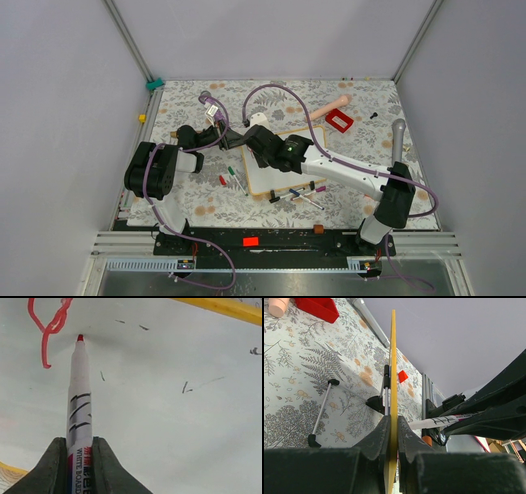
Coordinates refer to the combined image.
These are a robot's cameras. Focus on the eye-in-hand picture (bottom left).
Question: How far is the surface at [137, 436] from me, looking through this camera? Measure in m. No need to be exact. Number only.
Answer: 0.24

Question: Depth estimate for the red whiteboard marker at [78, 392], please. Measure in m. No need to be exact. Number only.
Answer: 0.14

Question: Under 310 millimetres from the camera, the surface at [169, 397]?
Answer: Yes.

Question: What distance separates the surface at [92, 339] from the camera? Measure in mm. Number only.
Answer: 178

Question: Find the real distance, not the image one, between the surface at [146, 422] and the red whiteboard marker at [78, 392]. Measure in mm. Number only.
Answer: 93

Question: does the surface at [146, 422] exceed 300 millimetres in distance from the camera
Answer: No.

